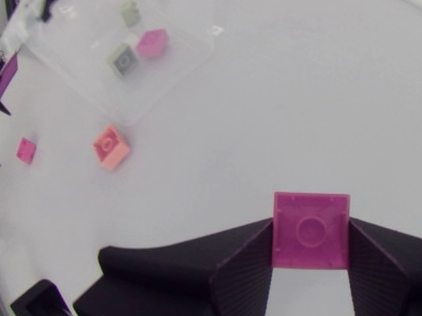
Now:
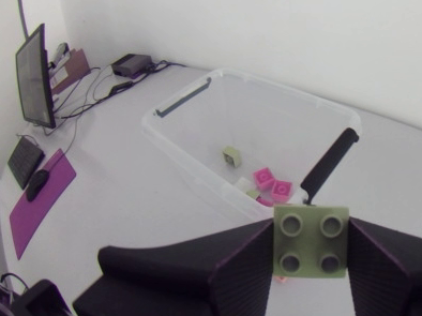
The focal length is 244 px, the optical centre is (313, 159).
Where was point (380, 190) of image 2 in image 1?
[306, 48]
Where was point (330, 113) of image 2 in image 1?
out of view
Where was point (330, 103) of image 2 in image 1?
out of view
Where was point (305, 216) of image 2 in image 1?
moved
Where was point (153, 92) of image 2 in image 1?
out of view
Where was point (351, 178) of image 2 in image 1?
[266, 28]
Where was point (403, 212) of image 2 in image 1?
[334, 87]
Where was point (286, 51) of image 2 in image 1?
out of view
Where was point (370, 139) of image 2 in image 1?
out of view
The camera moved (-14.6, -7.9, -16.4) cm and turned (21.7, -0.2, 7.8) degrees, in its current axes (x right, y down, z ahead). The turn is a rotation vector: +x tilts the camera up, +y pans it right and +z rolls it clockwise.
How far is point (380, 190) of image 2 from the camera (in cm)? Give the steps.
Match in image 1: (306, 48)
Lens distortion: too large to triangulate
Depth by eye ~ 45.3 cm
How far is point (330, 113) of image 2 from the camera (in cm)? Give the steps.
Match in image 1: out of view, so can't triangulate
Depth by eye ~ 33.1 cm
